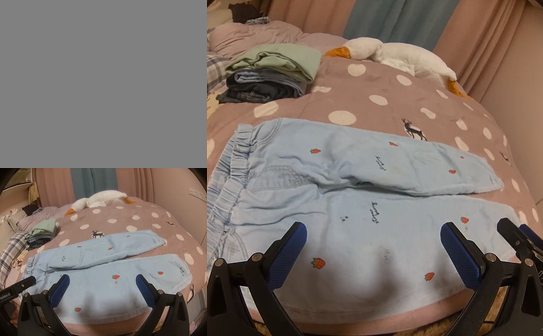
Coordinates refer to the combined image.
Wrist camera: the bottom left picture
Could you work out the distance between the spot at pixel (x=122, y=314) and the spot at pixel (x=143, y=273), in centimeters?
13.2 centimeters
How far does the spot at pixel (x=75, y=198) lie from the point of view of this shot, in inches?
45.1 inches
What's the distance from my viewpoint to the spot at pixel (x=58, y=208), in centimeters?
116.8 centimeters
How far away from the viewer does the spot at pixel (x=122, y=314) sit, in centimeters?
14.1 centimeters
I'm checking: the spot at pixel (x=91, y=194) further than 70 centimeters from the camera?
Yep
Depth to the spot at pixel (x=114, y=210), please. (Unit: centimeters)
58.3 centimeters
